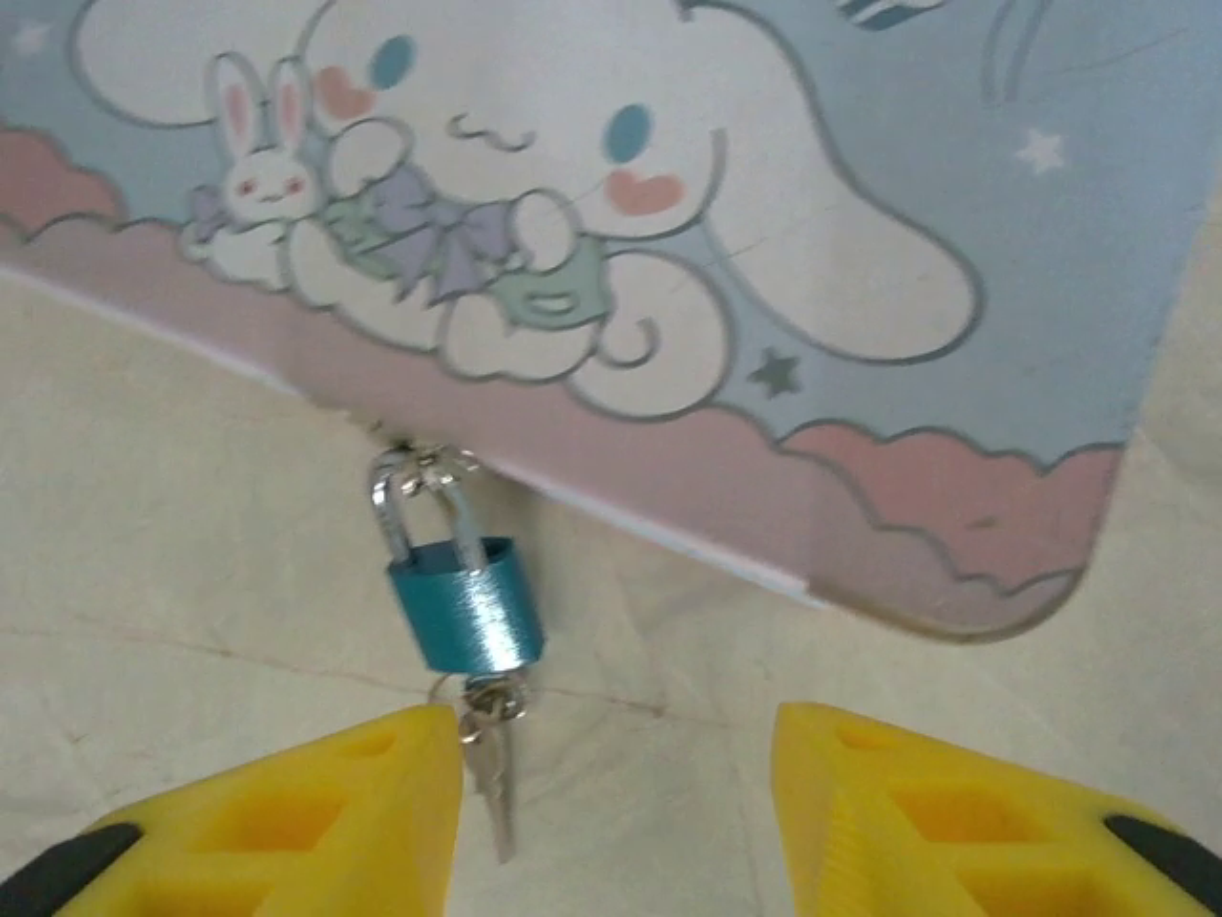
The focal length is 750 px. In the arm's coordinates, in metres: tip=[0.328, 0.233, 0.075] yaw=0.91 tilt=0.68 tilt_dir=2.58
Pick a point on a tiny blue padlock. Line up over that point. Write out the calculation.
Tiny blue padlock: pixel (461, 587)
Going straight down, the gripper lands at: (638, 697)
Offset right in the picture: about -0.030 m
Offset up in the picture: about 0.021 m
Picture right, in the arm's axes = (cos(yaw), sin(yaw)) = (cos(0.91), sin(0.91)) = (0.614, 0.790)
Picture up, in the arm's axes = (-sin(yaw), cos(yaw)) = (-0.790, 0.614)
Move = offset right * picture right + offset up * picture up = -0.030 * (0.614, 0.790) + 0.021 * (-0.790, 0.614) = (-0.035, -0.011) m
Goal = tip + move = (0.328, 0.233) + (-0.035, -0.011) = (0.293, 0.222) m
Distance to move = sqrt((-0.035)^2 + (-0.011)^2) = 0.037 m
Lined up before the move (within 0.02 m)? 0.037 >= 0.02, so no
